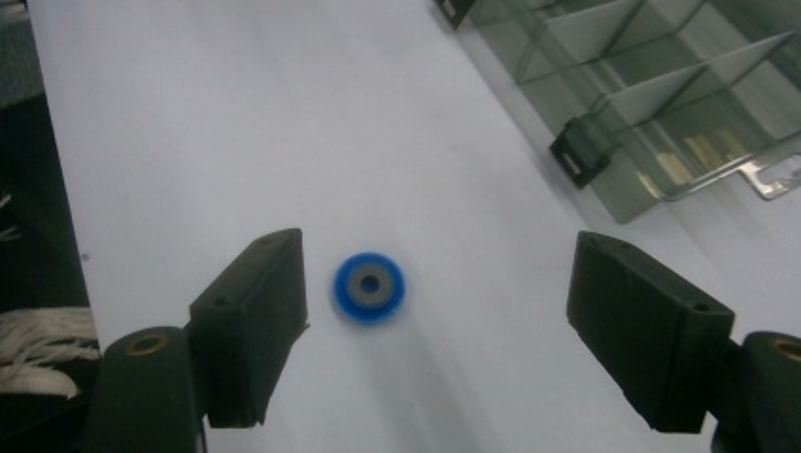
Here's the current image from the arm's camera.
The blue disc near (369, 282) is roughly 3 cm across.
